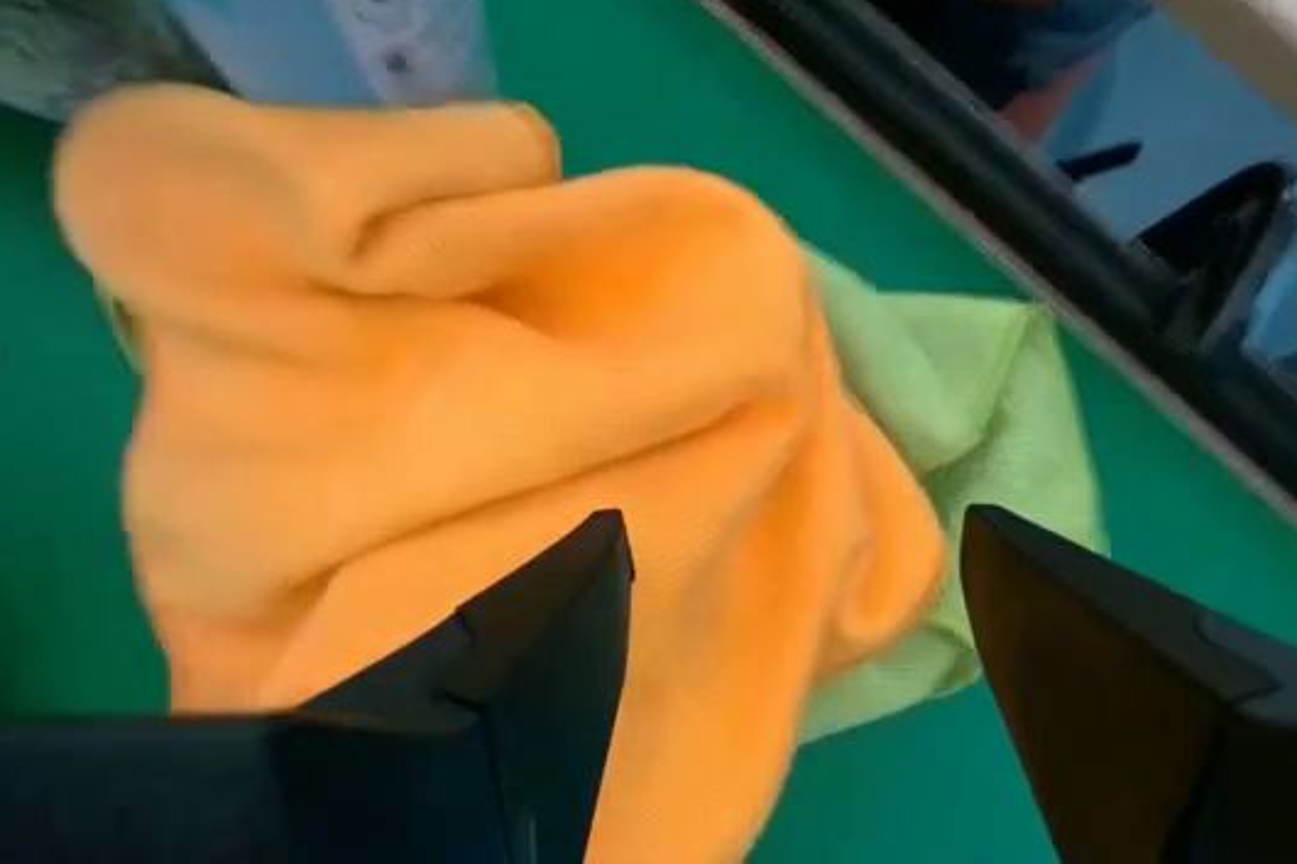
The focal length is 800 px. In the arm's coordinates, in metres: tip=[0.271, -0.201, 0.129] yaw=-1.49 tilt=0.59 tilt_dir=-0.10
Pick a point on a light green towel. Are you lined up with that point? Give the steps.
Light green towel: pixel (977, 402)
Going straight down, the gripper lands at: (721, 576)
Gap right in the image ≈ 0.083 m
Gap up in the image ≈ 0.054 m
Image right, in the arm's axes = (cos(yaw), sin(yaw)) = (cos(-1.49), sin(-1.49)) = (0.081, -0.997)
Image up, in the arm's axes = (-sin(yaw), cos(yaw)) = (0.997, 0.081)
Move = gap right × image right + gap up × image up = 0.083 × (0.081, -0.997) + 0.054 × (0.997, 0.081) = (0.061, -0.078) m
Goal = tip + move = (0.271, -0.201) + (0.061, -0.078) = (0.332, -0.279) m
Length of the move = √(0.061² + (-0.078)²) = 0.099 m
Lined up (within 0.02 m)? 0.099 ≥ 0.02, so no
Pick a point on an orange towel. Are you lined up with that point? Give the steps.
Orange towel: pixel (478, 373)
Going straight down, the gripper lands at: (721, 576)
Gap right in the image ≈ -0.058 m
Gap up in the image ≈ 0.045 m
Image right, in the arm's axes = (cos(yaw), sin(yaw)) = (cos(-1.49), sin(-1.49)) = (0.081, -0.997)
Image up, in the arm's axes = (-sin(yaw), cos(yaw)) = (0.997, 0.081)
Move = gap right × image right + gap up × image up = -0.058 × (0.081, -0.997) + 0.045 × (0.997, 0.081) = (0.040, 0.061) m
Goal = tip + move = (0.271, -0.201) + (0.040, 0.061) = (0.311, -0.140) m
Length of the move = √(0.040² + 0.061²) = 0.073 m
Lined up (within 0.02 m)? 0.073 ≥ 0.02, so no
